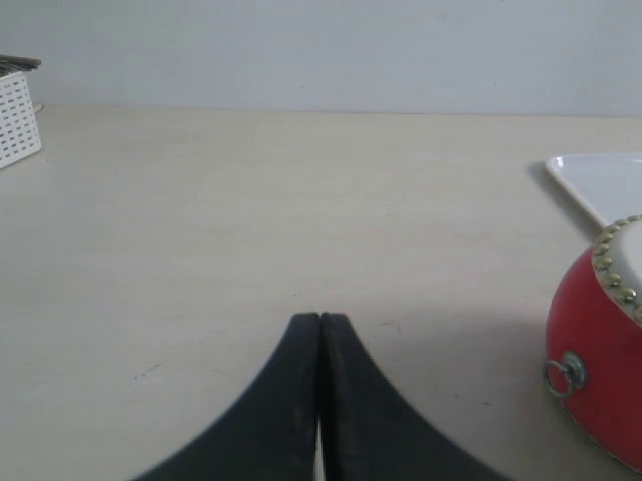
What distance separates the spot at pixel (569, 228) from the camera in cm? roughly 45.9cm
please estimate depth for the spot at pixel (248, 195)
Give it in cm. roughly 49.4cm
Distance of the spot at pixel (398, 89) from the lens in cm? roughly 65.7cm
Give the depth of the spot at pixel (501, 243) relative to the camera. Give it in cm. roughly 44.0cm
How far does the camera sit from the spot at pixel (457, 362) in cm? roughly 33.2cm
How far does the camera sit from the spot at pixel (523, 188) in cm? roughly 51.6cm
What distance is the spot at pixel (232, 275) from the camera at in cm? roughly 39.8cm
